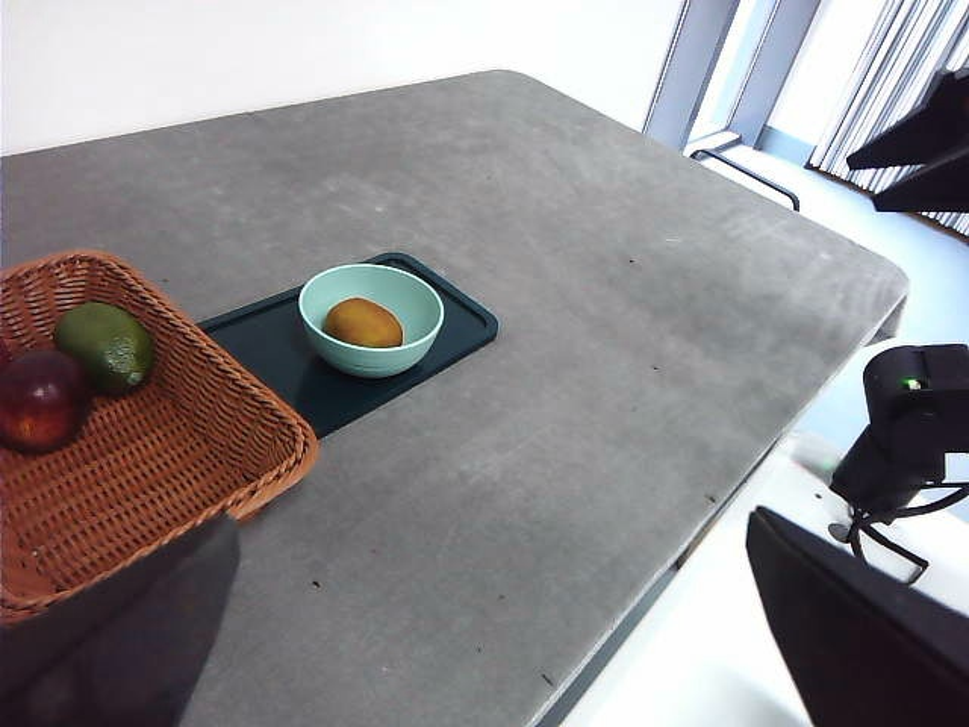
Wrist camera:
Question: Going by the picture, should the wicker basket seen at [137, 438] be shifted left or right to make it less off-centre?
a. right b. left
Answer: a

Question: Would a person facing the camera need to reach to their left to get the wicker basket seen at [137, 438]?
a. no b. yes
Answer: a

